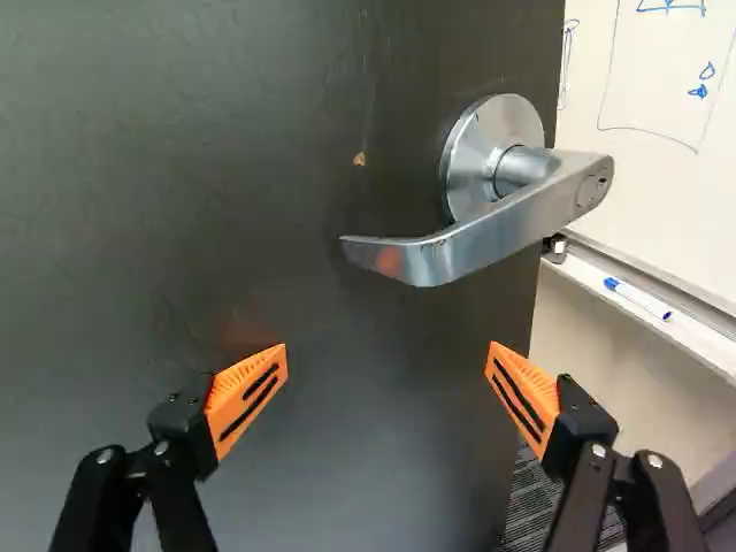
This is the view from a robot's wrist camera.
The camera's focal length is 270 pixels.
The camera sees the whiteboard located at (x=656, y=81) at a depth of 40.2 centimetres.
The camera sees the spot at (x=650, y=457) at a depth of 10.0 centimetres.
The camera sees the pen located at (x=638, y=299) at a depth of 48.7 centimetres.
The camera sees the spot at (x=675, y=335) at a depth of 42.8 centimetres.
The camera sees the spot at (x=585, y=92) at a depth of 51.3 centimetres.
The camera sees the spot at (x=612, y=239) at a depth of 55.6 centimetres.
